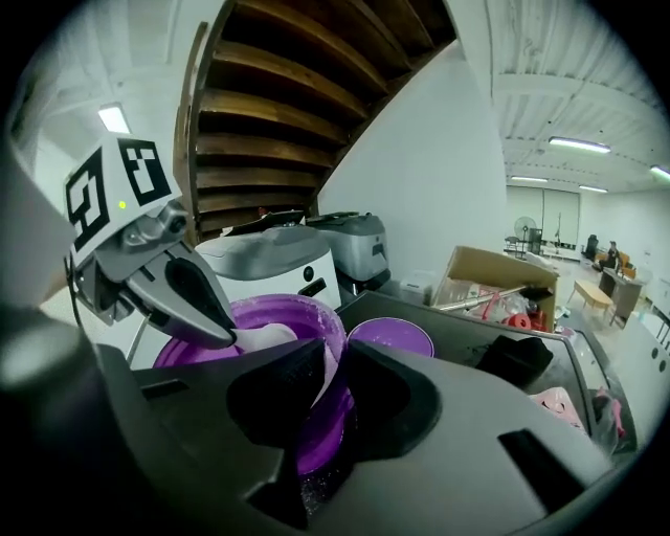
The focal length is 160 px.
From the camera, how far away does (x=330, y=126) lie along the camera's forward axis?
1078 millimetres

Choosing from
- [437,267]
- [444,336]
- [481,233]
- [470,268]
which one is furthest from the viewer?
[437,267]

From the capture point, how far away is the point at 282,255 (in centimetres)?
46.0

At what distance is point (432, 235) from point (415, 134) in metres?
0.793

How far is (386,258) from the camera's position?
1.216 m

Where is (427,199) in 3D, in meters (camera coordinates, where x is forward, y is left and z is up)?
(1.048, -0.694, 0.476)

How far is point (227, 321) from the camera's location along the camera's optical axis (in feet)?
0.425

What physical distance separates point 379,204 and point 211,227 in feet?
5.277

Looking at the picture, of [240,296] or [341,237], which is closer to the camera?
[240,296]

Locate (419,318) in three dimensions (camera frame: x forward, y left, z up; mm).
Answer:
(353, -208, -140)

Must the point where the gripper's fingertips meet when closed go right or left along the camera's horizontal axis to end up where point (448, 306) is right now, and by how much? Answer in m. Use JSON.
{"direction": "right", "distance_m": 0.423}

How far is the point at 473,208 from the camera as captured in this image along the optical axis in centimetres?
86.8

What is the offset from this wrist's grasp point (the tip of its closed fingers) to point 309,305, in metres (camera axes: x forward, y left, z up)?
(0.067, 0.023, 0.005)

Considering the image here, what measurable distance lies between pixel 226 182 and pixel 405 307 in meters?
1.411

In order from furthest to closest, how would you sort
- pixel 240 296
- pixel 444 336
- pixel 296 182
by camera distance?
1. pixel 296 182
2. pixel 240 296
3. pixel 444 336

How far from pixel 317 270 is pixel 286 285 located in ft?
0.503

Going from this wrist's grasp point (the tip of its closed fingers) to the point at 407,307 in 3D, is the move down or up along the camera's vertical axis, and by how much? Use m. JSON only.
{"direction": "down", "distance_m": 0.071}

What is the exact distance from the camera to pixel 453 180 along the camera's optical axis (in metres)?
0.889

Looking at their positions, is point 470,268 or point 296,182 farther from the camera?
point 296,182

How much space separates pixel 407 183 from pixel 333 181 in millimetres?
787

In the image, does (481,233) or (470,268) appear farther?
(481,233)

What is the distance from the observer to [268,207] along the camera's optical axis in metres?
1.566

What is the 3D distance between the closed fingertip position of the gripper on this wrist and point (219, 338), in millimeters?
93

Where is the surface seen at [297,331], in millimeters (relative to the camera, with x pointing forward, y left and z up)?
(188, 48, -87)

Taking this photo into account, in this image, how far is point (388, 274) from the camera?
1263 millimetres

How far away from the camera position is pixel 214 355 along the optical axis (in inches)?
5.60

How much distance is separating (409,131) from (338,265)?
46.11 inches
